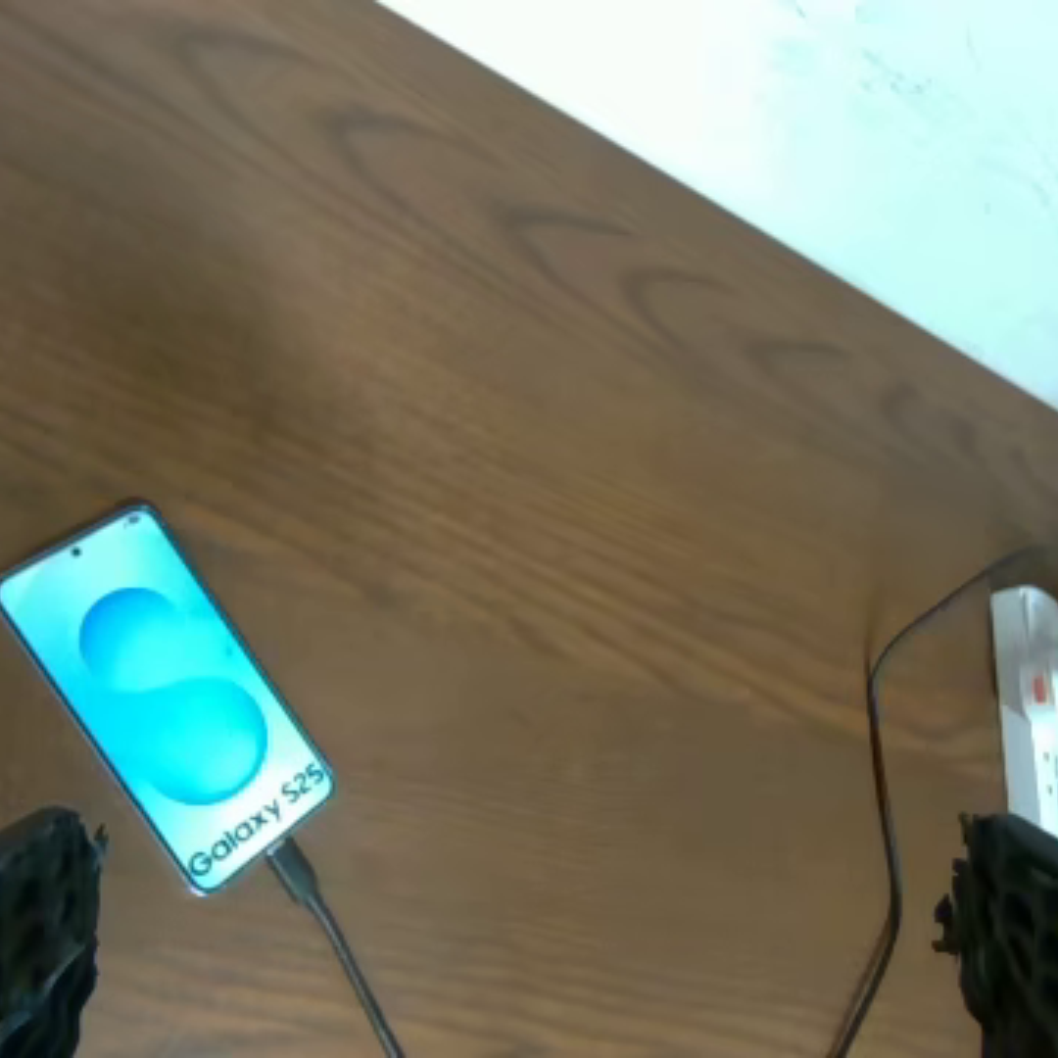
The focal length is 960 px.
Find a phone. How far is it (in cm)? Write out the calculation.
Location: (183, 718)
Edge pixels: (64, 540), (270, 844)
Span in the image = √((270 − 64)² + (844 − 540)²) = 367 px
Real span ≈ 14.6 cm
Distance = focal length × real span / span in the image = 960 × 14.6 / 367 = 38.2 cm
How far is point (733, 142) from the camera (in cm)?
61.8
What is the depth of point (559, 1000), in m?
0.441
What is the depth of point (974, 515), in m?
0.738
